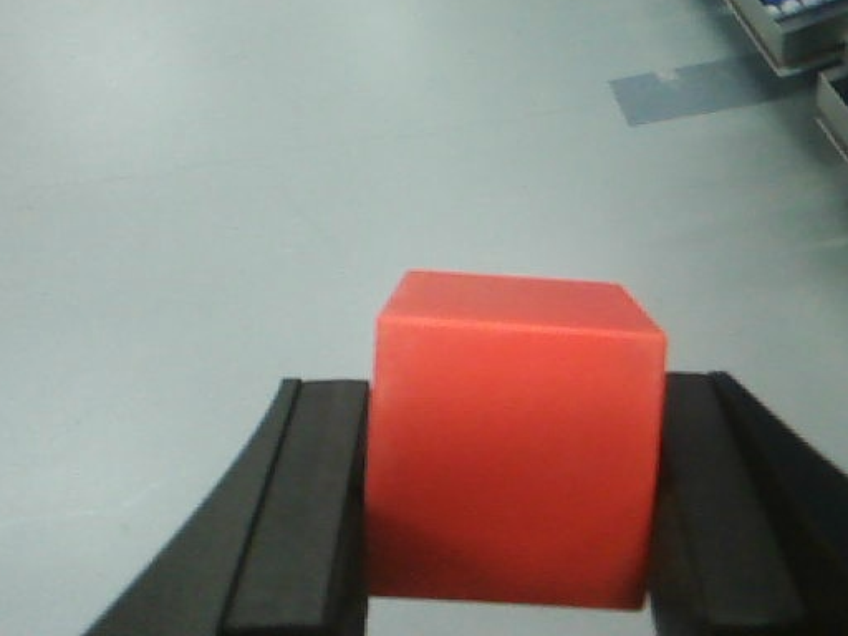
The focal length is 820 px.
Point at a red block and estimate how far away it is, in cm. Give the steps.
Location: (520, 386)
Endpoints: (370, 431), (658, 448)
Span in pixels = √((658 - 370)² + (448 - 431)²) = 289 px
True span ≈ 3.2 cm
Distance from the camera = focal length · true span / span in pixels = 820 · 3.2 / 289 = 9.1 cm
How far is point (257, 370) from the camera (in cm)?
123.8
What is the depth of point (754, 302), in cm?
122.4
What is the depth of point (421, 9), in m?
1.667
